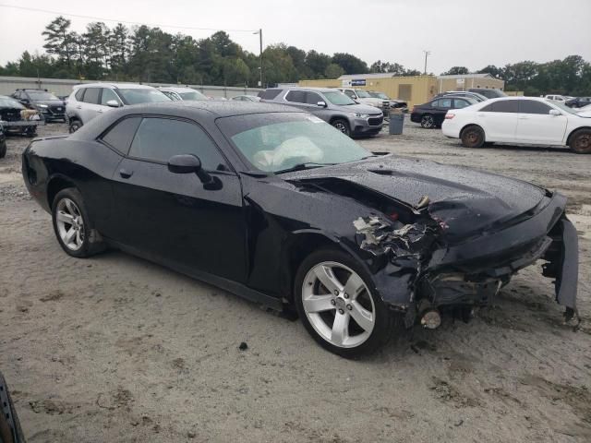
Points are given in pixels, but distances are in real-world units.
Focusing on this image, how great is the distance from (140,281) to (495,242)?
306cm

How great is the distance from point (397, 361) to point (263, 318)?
109 centimetres

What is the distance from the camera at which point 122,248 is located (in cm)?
459

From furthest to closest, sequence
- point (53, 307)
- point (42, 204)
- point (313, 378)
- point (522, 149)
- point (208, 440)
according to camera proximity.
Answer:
point (522, 149), point (42, 204), point (53, 307), point (313, 378), point (208, 440)

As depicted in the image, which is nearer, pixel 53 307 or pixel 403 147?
pixel 53 307

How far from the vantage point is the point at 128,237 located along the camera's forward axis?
174 inches

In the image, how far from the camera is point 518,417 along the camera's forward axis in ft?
8.53

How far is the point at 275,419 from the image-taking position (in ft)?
8.57

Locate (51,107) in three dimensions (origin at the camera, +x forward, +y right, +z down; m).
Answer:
(23.14, -11.56, -5.40)

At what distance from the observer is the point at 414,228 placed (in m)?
2.86

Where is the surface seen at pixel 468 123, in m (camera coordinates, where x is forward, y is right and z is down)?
(14.59, 5.16, -2.93)

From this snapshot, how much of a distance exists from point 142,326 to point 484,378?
2.38 meters

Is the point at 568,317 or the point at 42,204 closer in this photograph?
the point at 568,317

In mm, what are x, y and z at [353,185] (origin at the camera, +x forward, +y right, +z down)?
(3152, 372, -229)

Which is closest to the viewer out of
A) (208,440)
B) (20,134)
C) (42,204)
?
(208,440)

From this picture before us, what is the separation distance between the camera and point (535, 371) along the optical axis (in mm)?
3018

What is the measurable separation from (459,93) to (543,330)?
21.4 meters

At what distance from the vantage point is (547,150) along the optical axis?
45.8 ft

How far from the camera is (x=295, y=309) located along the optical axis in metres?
3.51

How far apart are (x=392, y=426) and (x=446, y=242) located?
1075 mm

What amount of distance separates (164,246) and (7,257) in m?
2.15

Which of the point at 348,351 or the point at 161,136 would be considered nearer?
the point at 348,351

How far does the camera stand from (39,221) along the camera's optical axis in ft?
21.3
